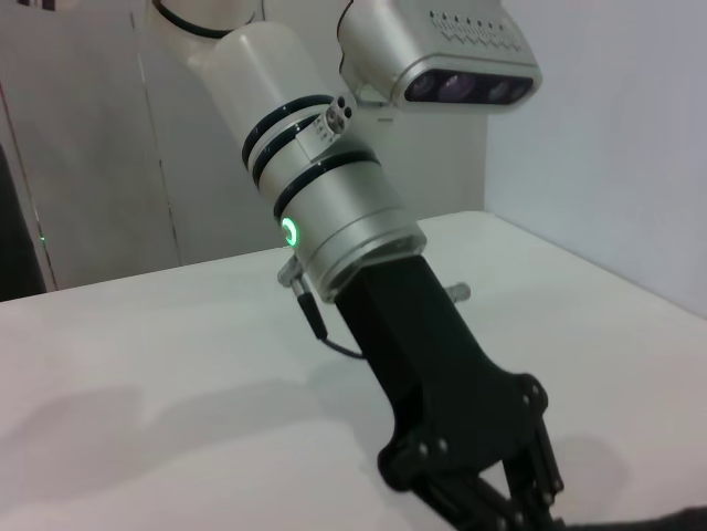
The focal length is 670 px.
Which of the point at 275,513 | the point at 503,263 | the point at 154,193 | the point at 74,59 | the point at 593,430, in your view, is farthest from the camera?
the point at 154,193

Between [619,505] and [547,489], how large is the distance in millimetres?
131

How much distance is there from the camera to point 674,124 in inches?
21.36

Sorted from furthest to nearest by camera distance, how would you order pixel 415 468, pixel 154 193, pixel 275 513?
pixel 154 193 > pixel 275 513 > pixel 415 468

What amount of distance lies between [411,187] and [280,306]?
0.733 meters

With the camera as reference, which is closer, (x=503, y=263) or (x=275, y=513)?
(x=275, y=513)

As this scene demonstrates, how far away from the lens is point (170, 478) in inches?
16.12

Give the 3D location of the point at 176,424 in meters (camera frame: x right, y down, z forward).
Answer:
(-0.125, 0.106, 0.456)

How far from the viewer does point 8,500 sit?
395mm

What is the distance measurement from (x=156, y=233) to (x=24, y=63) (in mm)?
498

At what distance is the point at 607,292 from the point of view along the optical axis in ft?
2.031

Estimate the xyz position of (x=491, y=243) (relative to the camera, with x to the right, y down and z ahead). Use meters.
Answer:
(0.142, -0.026, 0.729)

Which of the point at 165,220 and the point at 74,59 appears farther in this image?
the point at 165,220

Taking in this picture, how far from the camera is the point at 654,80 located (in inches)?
21.69

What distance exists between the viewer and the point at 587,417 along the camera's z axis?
1.488ft

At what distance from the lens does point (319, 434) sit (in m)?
0.443

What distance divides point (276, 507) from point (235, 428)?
0.080 meters

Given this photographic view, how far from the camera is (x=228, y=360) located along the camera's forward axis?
52.8 cm

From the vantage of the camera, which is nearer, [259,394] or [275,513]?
[275,513]

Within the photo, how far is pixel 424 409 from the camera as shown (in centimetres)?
26.2

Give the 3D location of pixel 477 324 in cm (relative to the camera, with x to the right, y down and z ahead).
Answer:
(10.0, 4.9, 57.1)

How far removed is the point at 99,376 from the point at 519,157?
477 mm

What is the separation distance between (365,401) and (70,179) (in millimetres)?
1359
